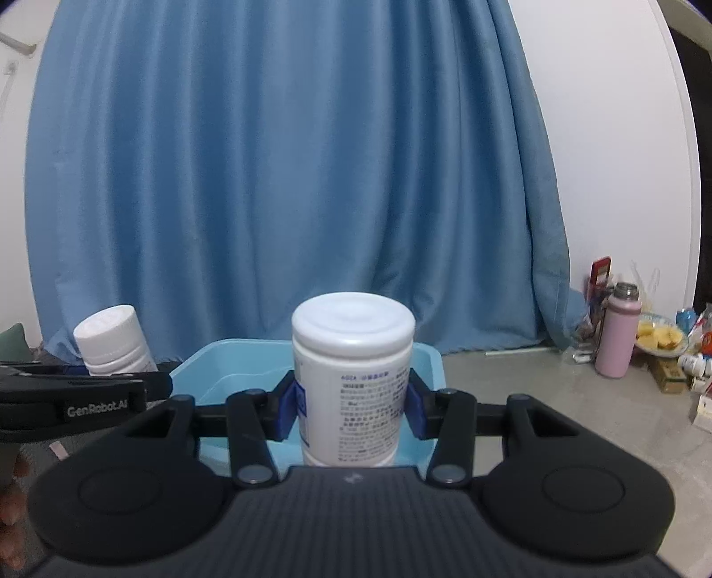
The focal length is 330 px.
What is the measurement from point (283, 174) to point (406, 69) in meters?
0.376

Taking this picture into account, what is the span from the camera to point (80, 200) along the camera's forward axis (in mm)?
638

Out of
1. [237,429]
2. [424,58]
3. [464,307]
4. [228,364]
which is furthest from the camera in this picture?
[464,307]

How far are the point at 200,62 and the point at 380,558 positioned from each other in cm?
94.0

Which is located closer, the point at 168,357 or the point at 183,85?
the point at 183,85

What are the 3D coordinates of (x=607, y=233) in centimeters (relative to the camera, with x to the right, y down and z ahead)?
(69.8, -17.8, 71.3)

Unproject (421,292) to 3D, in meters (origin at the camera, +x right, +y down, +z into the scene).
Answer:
(0.145, -0.010, 0.725)

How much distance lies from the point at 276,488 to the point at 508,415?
0.212 feet

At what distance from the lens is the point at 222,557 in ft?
0.111

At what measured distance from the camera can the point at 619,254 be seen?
722 millimetres

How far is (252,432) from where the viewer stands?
2.85 inches

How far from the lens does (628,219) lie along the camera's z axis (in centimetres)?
69.5

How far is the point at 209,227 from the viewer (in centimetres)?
77.9

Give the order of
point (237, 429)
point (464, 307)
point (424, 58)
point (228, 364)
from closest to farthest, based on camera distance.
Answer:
1. point (237, 429)
2. point (228, 364)
3. point (424, 58)
4. point (464, 307)

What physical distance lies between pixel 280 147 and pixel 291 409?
71.6cm

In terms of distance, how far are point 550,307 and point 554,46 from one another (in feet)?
2.363

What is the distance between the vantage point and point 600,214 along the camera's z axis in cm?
70.3

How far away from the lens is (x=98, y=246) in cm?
69.0

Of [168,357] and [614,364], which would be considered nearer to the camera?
[614,364]

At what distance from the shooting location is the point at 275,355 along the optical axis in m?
0.470

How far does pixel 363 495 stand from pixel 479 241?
2.490 ft

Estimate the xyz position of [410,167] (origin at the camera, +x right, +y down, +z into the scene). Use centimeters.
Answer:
(11.9, -28.1, 67.6)
